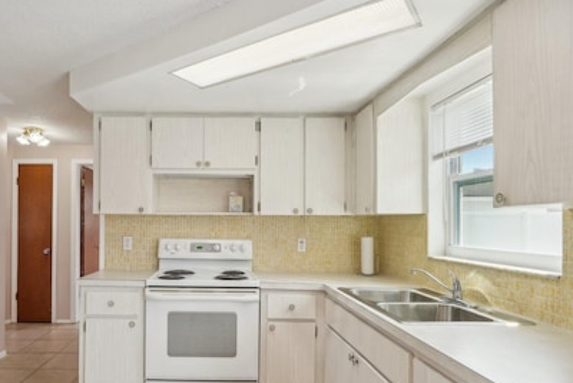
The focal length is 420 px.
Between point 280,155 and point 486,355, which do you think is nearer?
point 486,355

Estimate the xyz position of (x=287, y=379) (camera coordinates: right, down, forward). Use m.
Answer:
(0.00, 1.21, 2.67)

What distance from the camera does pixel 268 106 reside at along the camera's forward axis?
3029 millimetres

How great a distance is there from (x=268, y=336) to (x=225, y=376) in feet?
1.24

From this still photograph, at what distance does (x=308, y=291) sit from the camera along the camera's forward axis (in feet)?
8.94

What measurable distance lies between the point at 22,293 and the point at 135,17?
4230 mm

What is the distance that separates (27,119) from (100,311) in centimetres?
221

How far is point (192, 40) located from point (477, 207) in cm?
171

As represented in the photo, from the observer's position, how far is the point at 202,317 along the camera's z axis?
261 centimetres

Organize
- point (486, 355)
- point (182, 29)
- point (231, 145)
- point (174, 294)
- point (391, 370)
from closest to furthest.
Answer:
point (486, 355), point (391, 370), point (182, 29), point (174, 294), point (231, 145)

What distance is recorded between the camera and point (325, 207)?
10.5 ft

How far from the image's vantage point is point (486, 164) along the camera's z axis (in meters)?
2.34

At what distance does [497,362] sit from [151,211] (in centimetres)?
238

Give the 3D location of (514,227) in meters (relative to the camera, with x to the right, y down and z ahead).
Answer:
(1.03, 0.17, 2.13)

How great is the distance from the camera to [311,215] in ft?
11.0

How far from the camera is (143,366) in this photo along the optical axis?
2.56 meters

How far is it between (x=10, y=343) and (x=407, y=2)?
14.8 feet

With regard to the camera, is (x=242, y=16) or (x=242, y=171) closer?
(x=242, y=16)

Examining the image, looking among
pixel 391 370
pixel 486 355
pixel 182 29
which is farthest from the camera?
pixel 182 29

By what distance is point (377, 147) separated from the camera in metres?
2.82

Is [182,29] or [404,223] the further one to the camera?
[404,223]

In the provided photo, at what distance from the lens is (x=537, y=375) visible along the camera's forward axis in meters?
1.14

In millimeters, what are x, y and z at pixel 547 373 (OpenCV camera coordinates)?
(656, 469, 1163)
